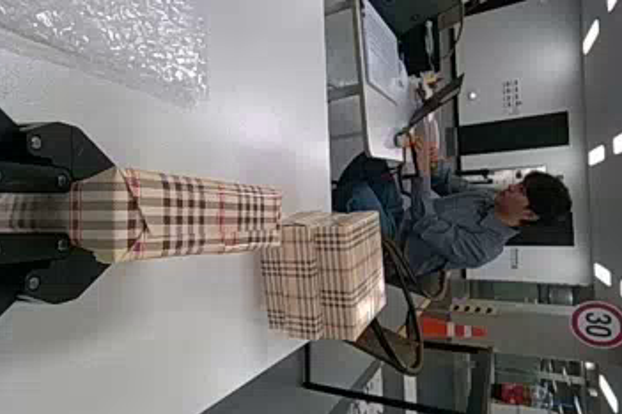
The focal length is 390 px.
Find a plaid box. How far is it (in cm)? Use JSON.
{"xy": [323, 269], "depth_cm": 34.9}
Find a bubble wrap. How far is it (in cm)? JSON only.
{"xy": [130, 39], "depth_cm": 23.2}
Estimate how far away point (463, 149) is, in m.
9.93
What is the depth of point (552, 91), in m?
8.80
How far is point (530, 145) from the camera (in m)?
9.11
